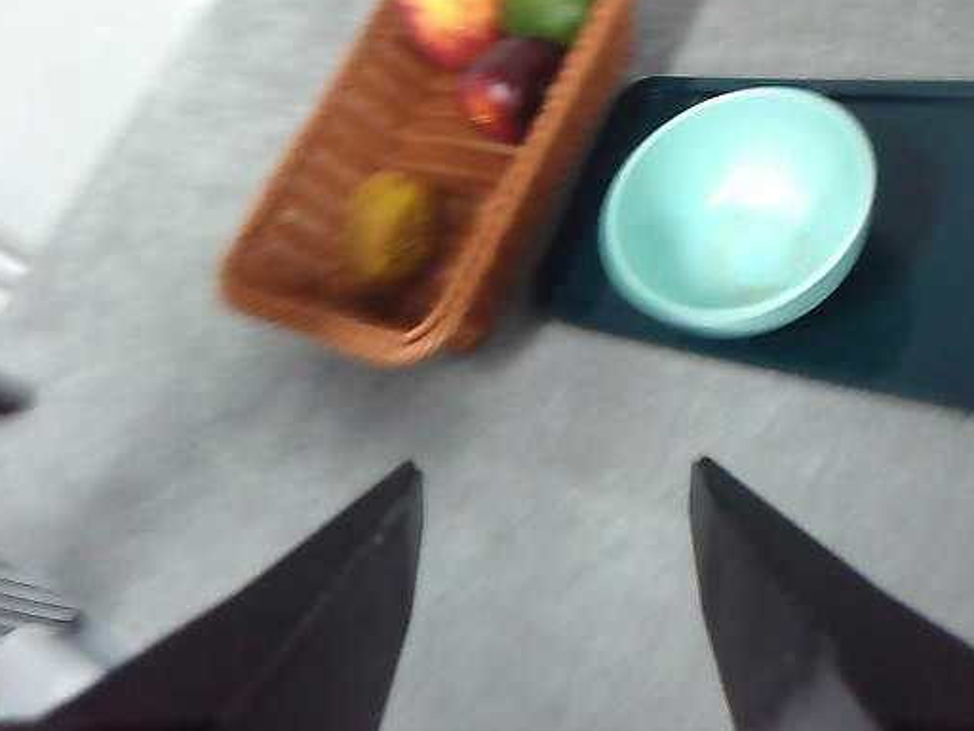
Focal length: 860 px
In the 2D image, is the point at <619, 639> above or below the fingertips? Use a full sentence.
In the 2D image, the point at <619, 639> is below the fingertips.
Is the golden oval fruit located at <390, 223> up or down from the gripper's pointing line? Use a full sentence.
In the gripper frame, pointing straight at the golden oval fruit located at <390, 223> requires the gripper to move down.
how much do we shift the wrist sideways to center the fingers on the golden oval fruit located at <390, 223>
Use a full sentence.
Measured sideways from the fingers, the position of the golden oval fruit located at <390, 223> is 90 mm to the left.
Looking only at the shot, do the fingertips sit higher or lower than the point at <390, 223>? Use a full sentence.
The fingertips are lower in the shot.
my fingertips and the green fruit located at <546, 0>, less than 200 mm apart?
no
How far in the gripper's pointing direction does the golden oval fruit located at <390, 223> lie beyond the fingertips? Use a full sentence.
Moving straight along its axis, the tool tip reaches the level of the golden oval fruit located at <390, 223> after 356 mm.
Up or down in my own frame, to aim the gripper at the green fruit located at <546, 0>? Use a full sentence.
In the tool frame, the vertical direction toward the green fruit located at <546, 0> is up.
